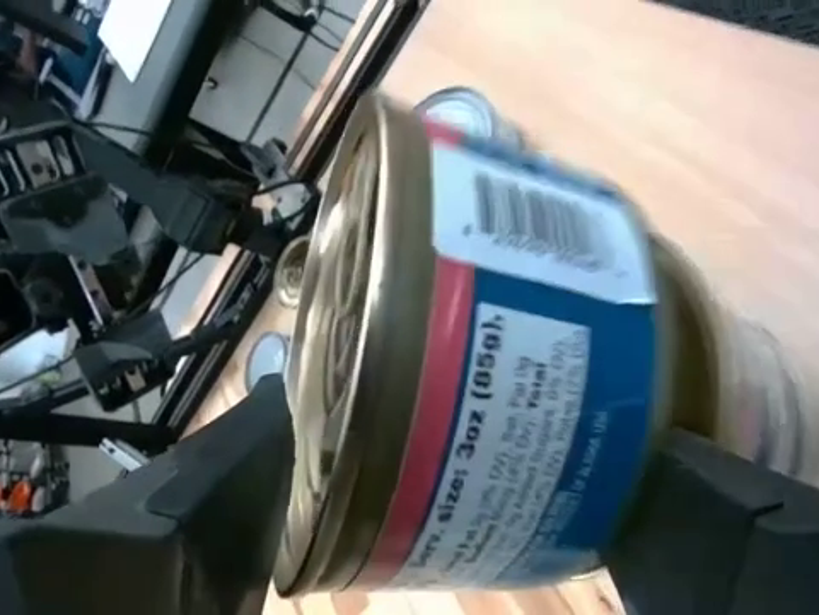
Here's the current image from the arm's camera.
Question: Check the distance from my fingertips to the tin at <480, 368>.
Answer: Distance is 3.9 cm.

